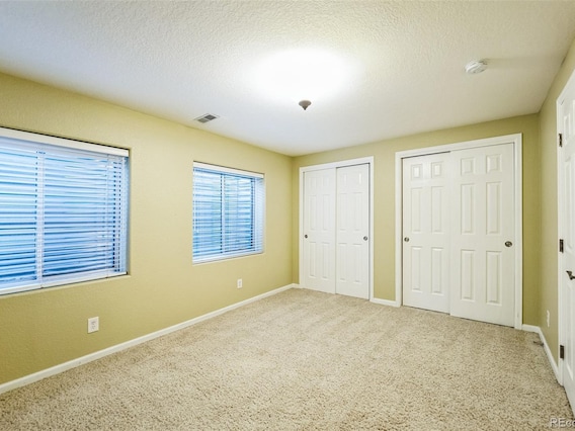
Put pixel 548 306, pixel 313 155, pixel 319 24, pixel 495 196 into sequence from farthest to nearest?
1. pixel 313 155
2. pixel 495 196
3. pixel 548 306
4. pixel 319 24

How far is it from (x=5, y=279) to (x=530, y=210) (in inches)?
192

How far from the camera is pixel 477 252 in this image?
131 inches

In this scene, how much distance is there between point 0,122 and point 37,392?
198 cm

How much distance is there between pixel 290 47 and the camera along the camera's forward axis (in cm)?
181

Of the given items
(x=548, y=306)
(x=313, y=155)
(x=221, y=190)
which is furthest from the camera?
(x=313, y=155)

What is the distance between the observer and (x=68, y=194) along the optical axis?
8.20 ft

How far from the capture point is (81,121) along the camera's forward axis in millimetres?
2510

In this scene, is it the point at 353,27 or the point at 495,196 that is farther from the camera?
the point at 495,196

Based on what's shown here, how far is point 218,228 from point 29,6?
2.72m

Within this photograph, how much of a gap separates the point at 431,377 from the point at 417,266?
72.3 inches

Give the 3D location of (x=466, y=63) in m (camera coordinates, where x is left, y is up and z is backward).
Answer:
(-1.27, 1.08, -1.99)

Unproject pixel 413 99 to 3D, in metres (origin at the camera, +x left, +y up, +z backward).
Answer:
(-1.17, 1.08, -2.61)

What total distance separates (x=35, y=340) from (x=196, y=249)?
1649 millimetres

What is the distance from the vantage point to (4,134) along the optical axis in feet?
6.98

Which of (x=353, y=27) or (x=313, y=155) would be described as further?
(x=313, y=155)

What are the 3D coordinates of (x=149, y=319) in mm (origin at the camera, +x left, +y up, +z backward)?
(1435, -1079, -2970)

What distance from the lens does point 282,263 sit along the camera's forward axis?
4.84m

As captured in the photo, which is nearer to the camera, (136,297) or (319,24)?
(319,24)

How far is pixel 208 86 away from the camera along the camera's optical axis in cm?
237

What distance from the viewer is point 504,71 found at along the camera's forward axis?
6.90ft

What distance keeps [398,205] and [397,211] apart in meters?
0.09

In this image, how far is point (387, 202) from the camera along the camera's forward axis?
13.1 feet
